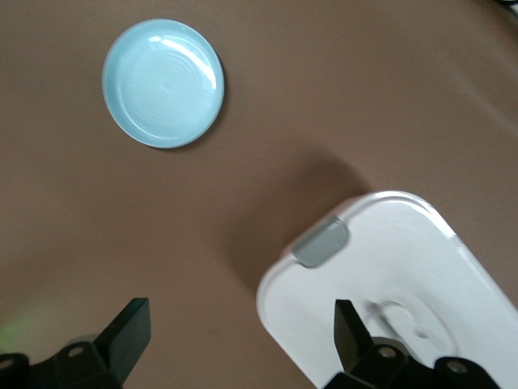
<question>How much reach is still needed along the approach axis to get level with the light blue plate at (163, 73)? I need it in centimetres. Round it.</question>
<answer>33 centimetres</answer>
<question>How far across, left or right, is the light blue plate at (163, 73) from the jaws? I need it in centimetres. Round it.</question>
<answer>left 14 centimetres</answer>
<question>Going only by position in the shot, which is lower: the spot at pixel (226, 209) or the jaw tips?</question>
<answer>the jaw tips</answer>
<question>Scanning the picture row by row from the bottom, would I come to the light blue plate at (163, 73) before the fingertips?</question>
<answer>no</answer>
